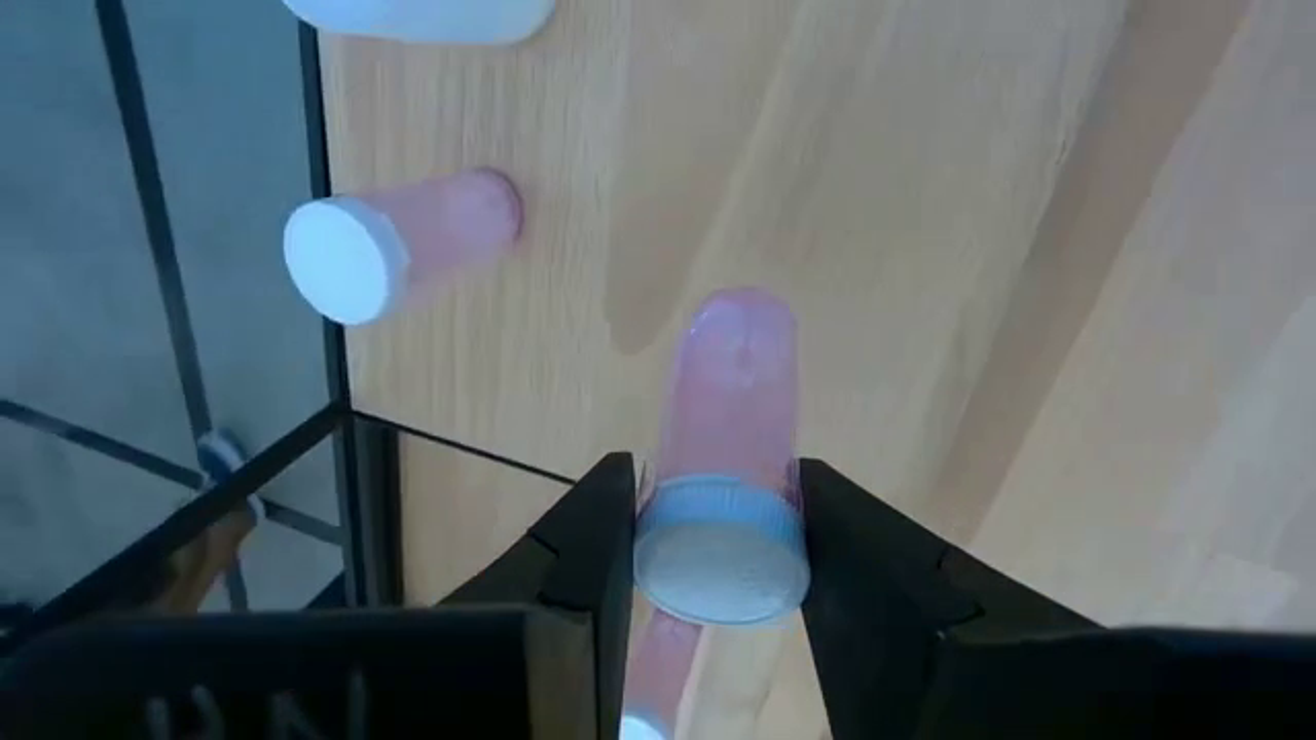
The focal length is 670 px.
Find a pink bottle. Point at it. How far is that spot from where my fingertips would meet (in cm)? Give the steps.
Where the fingertips would meet: at (726, 492), depth ≈ 11.0 cm
Pink bottle: at (373, 243), depth ≈ 13.7 cm
Ahead = object depth - fingertip depth = 13.7 - 11.0 = 2.7 cm
Right of the fingertips ≈ -7.0 cm
Down from the fingertips ≈ -4.6 cm
Distance = √(ahead² + right² + down²) = √(2.7² + (-7.0)² + (-4.6)²) = 8.8 cm
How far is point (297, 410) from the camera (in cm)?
153.2
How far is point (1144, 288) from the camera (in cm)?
19.0
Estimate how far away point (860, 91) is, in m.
0.151
